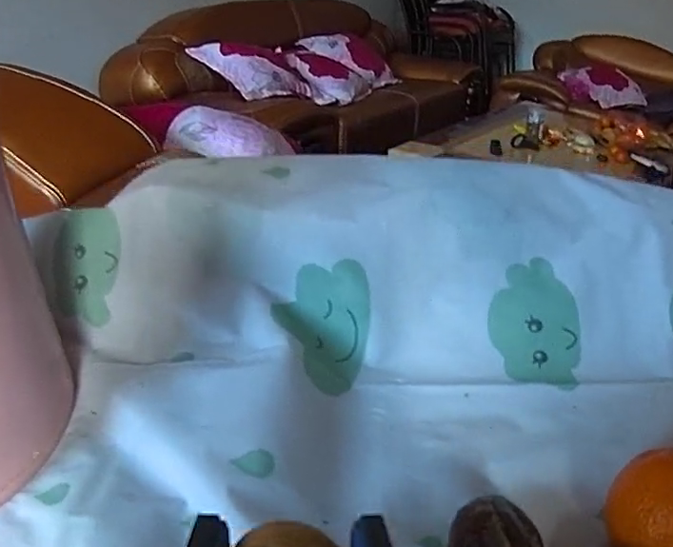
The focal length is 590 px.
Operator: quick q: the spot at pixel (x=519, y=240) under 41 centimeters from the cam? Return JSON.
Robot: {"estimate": true}
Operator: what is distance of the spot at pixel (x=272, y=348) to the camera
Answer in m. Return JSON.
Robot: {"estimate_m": 0.223}
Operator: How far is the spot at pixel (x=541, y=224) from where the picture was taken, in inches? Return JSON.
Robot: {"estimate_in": 10.6}
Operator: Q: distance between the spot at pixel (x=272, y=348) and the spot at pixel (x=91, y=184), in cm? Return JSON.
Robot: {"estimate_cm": 82.6}
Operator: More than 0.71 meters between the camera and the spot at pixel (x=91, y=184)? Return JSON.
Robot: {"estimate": true}
